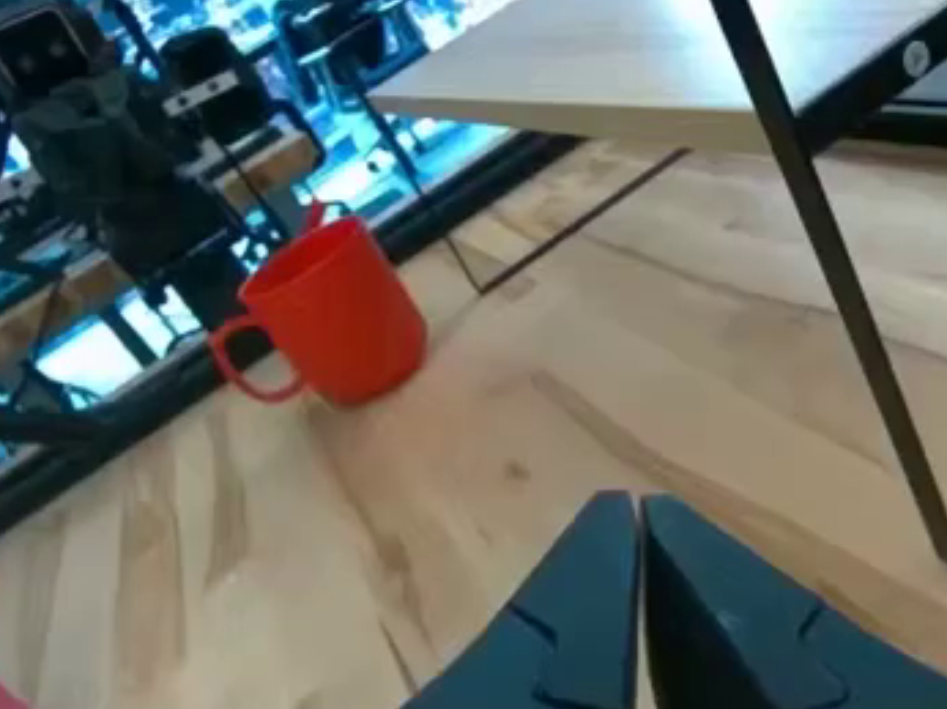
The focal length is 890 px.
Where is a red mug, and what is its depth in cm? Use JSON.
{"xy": [329, 302], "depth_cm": 50.6}
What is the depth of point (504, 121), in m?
0.338
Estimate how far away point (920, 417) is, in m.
0.316
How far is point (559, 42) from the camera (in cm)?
36.1
